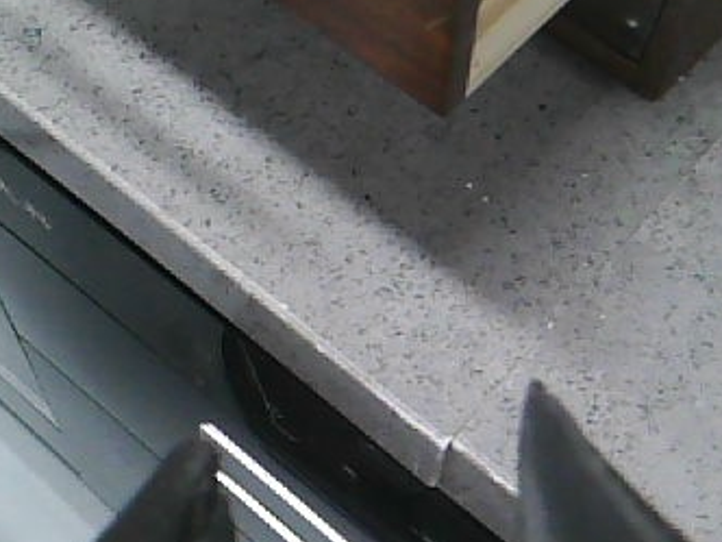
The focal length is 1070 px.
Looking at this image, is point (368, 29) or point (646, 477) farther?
point (646, 477)

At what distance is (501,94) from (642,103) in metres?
0.058

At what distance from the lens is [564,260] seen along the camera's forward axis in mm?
395

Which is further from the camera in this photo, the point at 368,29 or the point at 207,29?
the point at 207,29

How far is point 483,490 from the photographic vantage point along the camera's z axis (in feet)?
1.176

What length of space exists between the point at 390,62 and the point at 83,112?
170 mm

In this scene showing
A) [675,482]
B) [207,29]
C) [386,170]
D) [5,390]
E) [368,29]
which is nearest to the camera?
[368,29]

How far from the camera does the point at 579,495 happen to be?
0.315 feet

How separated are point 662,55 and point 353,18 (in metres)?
0.169

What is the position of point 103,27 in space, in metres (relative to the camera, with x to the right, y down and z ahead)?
(-0.108, -0.102, 0.444)

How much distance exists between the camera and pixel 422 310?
1.255 ft

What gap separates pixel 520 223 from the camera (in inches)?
15.86

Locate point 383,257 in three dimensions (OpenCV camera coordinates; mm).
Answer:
(8, -5, 393)

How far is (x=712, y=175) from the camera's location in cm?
41.8

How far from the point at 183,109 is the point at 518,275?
147 millimetres

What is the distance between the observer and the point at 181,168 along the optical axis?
410 millimetres

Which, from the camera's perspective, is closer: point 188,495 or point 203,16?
point 188,495

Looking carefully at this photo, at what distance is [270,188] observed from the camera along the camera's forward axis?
1.333 ft

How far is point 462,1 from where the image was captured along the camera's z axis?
0.260m

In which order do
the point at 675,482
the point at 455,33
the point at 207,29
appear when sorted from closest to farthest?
the point at 455,33, the point at 675,482, the point at 207,29

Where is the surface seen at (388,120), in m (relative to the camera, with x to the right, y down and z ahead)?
(0.011, -0.060, 0.425)

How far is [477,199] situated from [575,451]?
30.6 centimetres

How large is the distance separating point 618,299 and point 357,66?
143mm
